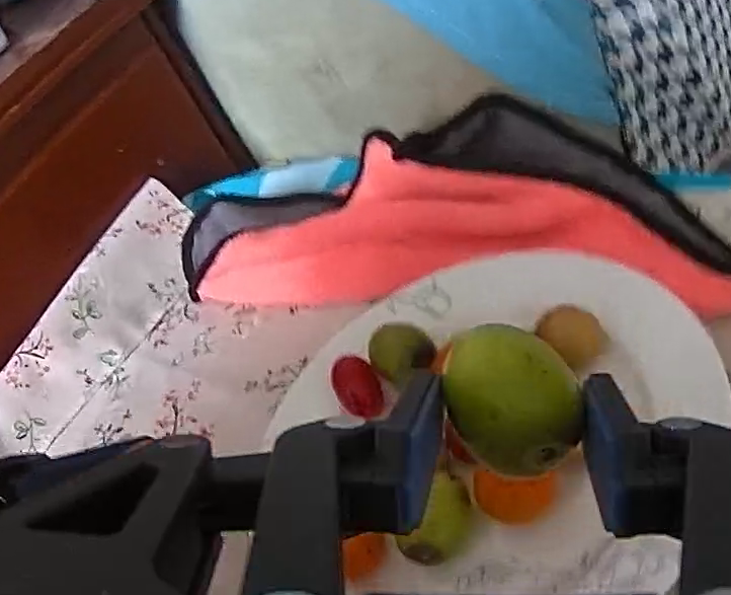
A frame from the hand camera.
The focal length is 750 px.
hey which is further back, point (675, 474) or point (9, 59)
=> point (9, 59)
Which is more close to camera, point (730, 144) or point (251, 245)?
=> point (251, 245)
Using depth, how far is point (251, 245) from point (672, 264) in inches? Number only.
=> 9.0
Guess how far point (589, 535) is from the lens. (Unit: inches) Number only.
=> 9.9
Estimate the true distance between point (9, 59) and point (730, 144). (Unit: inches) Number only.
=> 21.1
